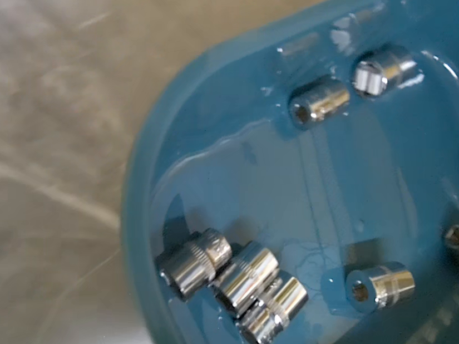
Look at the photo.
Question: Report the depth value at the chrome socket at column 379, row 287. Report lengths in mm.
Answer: approx. 168 mm

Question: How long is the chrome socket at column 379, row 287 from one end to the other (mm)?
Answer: approx. 32 mm

